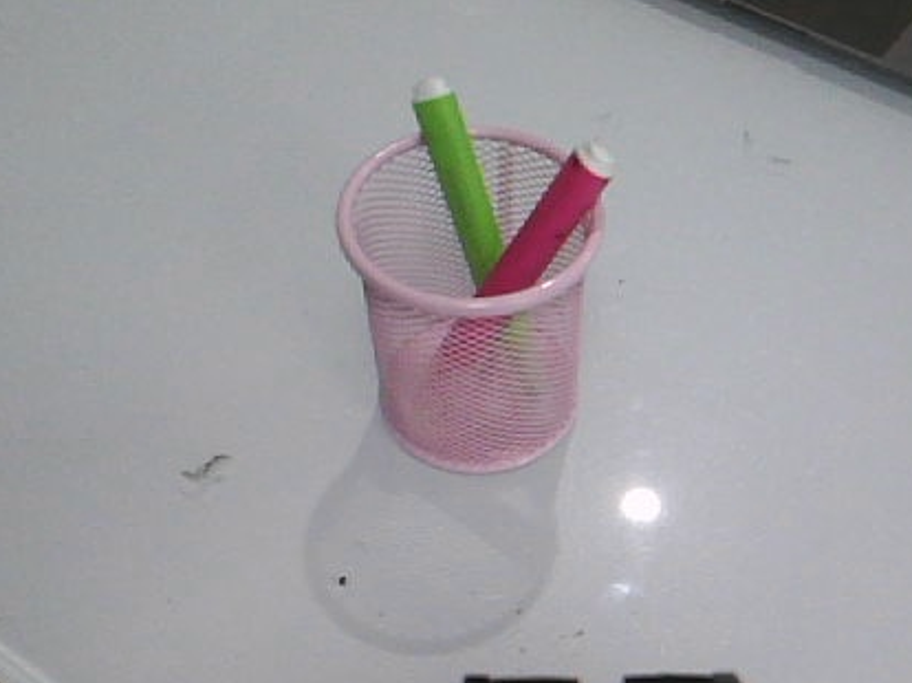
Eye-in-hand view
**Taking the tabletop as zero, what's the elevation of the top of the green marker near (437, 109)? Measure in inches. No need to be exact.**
Approx. 5 inches

